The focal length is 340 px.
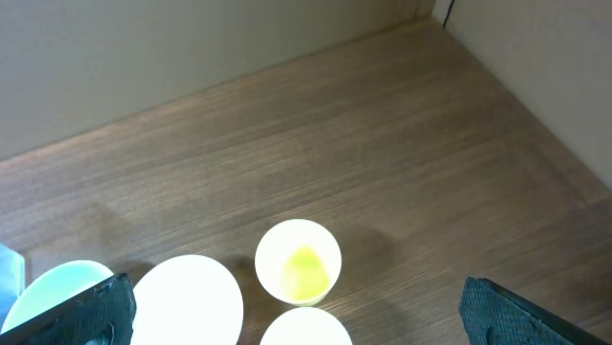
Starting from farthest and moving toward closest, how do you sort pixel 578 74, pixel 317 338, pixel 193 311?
pixel 578 74
pixel 193 311
pixel 317 338

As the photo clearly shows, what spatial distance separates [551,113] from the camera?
46.0 centimetres

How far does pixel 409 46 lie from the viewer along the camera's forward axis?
0.568 metres

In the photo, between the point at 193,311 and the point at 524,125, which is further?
the point at 524,125

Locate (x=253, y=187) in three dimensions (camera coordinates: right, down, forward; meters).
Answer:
(-0.069, 0.020, 0.448)

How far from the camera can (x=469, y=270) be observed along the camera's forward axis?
1.233 ft

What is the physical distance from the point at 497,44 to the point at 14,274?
2.326 feet

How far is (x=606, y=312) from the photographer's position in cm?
34.6

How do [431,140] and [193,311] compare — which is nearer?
[193,311]

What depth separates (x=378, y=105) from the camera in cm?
50.6

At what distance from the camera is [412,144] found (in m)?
0.466

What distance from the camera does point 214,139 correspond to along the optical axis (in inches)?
19.37

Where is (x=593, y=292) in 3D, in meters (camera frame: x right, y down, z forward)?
(0.300, 0.125, 0.356)

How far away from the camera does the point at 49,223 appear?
440 mm

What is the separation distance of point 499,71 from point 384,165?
251 mm

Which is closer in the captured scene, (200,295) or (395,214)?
(200,295)

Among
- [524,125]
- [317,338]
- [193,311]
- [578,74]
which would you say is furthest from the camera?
[524,125]

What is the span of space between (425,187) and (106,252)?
40.1cm

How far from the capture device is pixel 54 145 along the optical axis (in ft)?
1.661

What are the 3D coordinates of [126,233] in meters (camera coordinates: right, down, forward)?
(-0.223, 0.076, 0.426)

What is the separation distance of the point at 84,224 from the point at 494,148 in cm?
54.4

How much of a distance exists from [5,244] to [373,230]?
1.505 ft

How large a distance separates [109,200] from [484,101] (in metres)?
0.543
